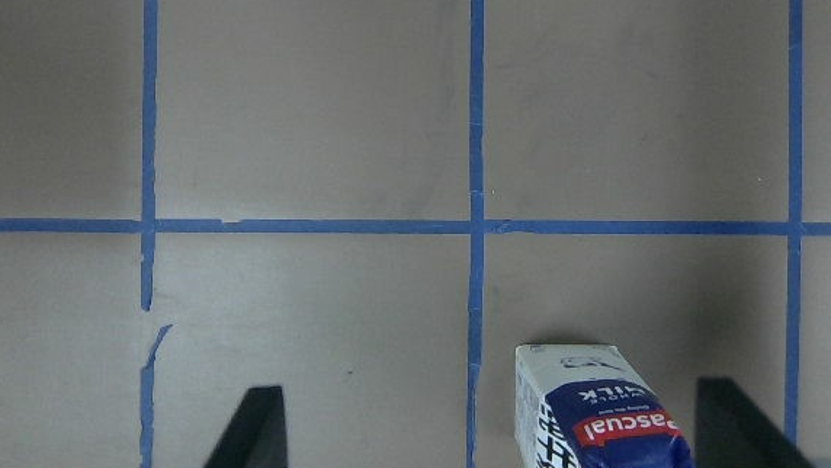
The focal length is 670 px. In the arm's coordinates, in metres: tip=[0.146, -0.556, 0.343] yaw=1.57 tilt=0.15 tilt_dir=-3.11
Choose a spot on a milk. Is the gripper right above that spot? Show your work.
Milk: pixel (605, 422)
Where the gripper would land: (457, 254)
Error right in the picture ≈ 0.071 m
Error up in the picture ≈ -0.071 m
Picture right, in the arm's axes = (cos(yaw), sin(yaw)) = (cos(1.57), sin(1.57)) = (0.001, 1.000)
Picture up, in the arm's axes = (-sin(yaw), cos(yaw)) = (-1.000, 0.001)
Move = error right × picture right + error up × picture up = 0.071 × (0.001, 1.000) + (-0.071) × (-1.000, 0.001) = (0.071, 0.071) m
Target = tip + move = (0.146, -0.556) + (0.071, 0.071) = (0.217, -0.485) m
Distance to move = √(0.071² + 0.071²) = 0.100 m
Lined up (within 0.02 m)? 0.100 ≥ 0.02, so no
